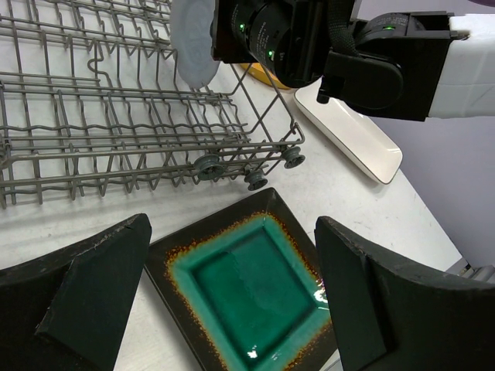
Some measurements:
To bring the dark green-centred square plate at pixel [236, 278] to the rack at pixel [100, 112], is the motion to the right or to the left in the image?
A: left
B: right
A
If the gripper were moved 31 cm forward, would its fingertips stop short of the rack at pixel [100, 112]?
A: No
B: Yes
A
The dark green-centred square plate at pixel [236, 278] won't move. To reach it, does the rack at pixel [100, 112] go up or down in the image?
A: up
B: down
B
